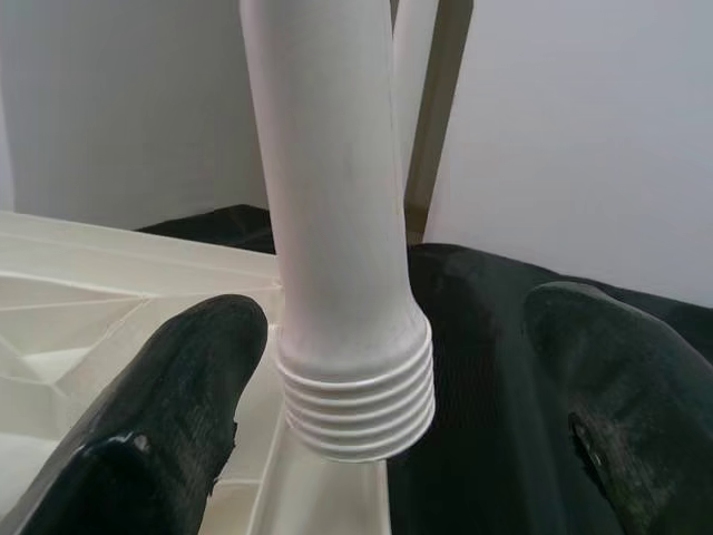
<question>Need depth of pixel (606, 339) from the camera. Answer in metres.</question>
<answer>0.074</answer>
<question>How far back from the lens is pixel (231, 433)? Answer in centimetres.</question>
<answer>7.9</answer>
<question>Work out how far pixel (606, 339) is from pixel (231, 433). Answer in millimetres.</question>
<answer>66</answer>
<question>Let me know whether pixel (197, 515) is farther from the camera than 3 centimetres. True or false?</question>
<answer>True.</answer>
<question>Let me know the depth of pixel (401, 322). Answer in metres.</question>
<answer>0.100</answer>
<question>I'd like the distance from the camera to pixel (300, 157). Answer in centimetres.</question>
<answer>8.5</answer>
